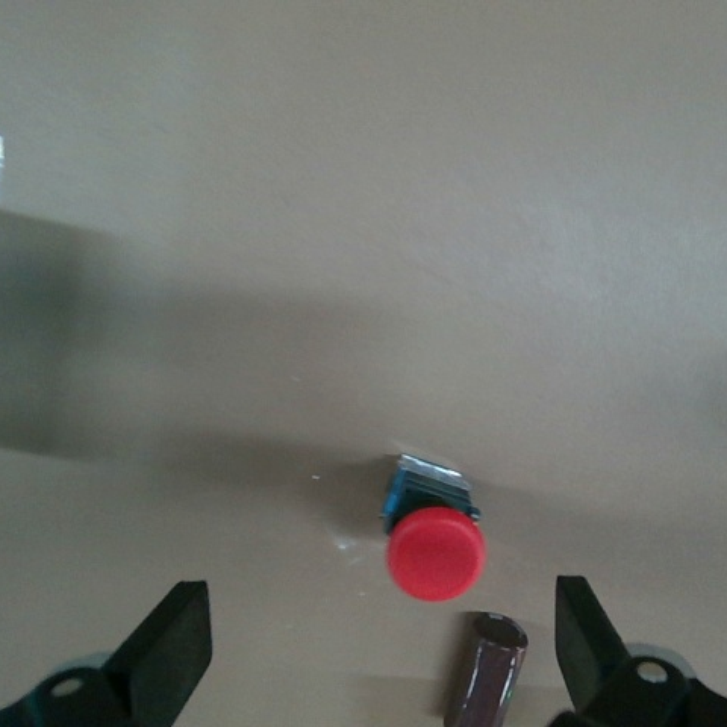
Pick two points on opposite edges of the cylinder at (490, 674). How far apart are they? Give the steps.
Actual size ≈ 3.1 cm
Endpoints: (458, 666), (516, 682)
Size in the image = √((516 - 458)² + (682 - 666)²) = 60 px
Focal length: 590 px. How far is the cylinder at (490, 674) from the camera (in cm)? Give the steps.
Distance = focal length × actual size / size in the image = 590 × 3.1 / 60 = 30.5 cm
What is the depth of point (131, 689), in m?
0.111
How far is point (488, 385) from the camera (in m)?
0.292
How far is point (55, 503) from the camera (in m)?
0.285
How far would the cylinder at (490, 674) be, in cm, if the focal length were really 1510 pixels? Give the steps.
Distance = focal length × actual size / size in the image = 1510 × 3.1 / 60 = 78.0 cm
